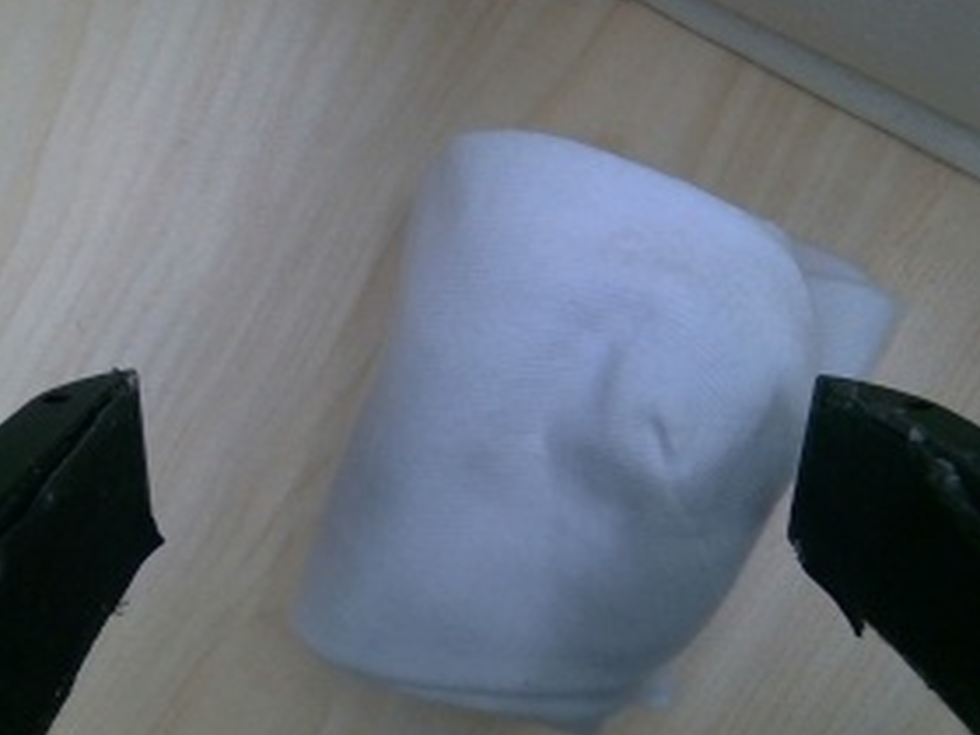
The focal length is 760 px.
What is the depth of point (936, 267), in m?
0.141
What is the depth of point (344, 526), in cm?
12.3
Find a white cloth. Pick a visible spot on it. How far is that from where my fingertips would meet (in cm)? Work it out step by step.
Where the fingertips would meet: pixel (471, 414), depth ≈ 11.2 cm
White cloth: pixel (621, 327), depth ≈ 10.2 cm
Ahead = object depth − fingertip depth = 10.2 − 11.2 = -1.0 cm
Right of the fingertips ≈ 1.9 cm
Down from the fingertips ≈ -1.2 cm
Straight-line distance = √(ahead² + right² + down²) = √((-1.0)² + 1.9² + (-1.2)²) = 2.5 cm
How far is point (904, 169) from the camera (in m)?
0.141
